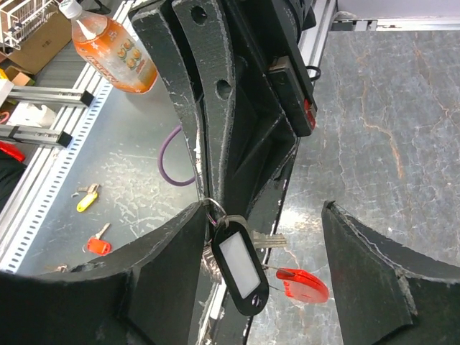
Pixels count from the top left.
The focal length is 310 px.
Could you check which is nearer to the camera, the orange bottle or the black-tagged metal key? The black-tagged metal key.
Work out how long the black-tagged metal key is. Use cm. Approximately 5.4 centimeters.
